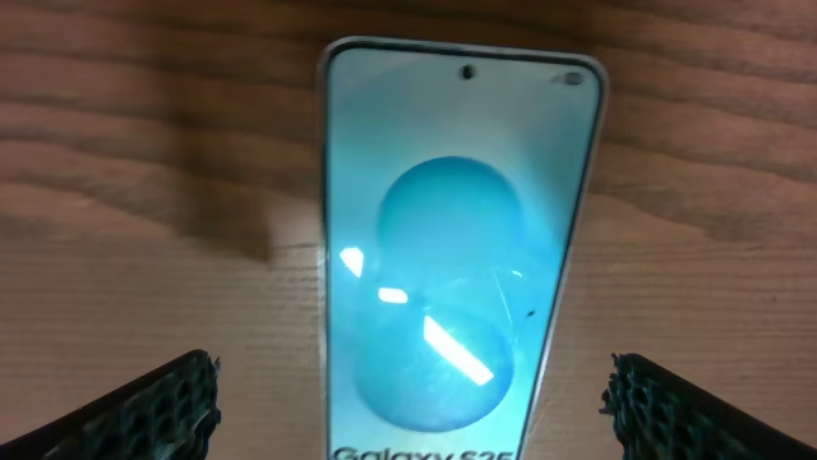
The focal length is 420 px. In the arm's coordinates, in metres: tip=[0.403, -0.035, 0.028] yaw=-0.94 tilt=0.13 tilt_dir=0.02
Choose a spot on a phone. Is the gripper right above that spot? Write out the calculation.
Phone: pixel (461, 122)
Where the gripper would land: (401, 313)
Error right in the image ≈ 0.015 m
Error up in the image ≈ 0.054 m
Image right, in the arm's axes = (cos(yaw), sin(yaw)) = (cos(-0.94), sin(-0.94)) = (0.590, -0.808)
Image up, in the arm's axes = (-sin(yaw), cos(yaw)) = (0.808, 0.590)
Move = error right * image right + error up * image up = 0.015 * (0.590, -0.808) + 0.054 * (0.808, 0.590) = (0.052, 0.020) m
Goal = tip + move = (0.403, -0.035) + (0.052, 0.020) = (0.455, -0.015) m
Distance to move = sqrt(0.052^2 + 0.020^2) = 0.056 m
Lined up (within 0.02 m)? 0.056 >= 0.02, so no
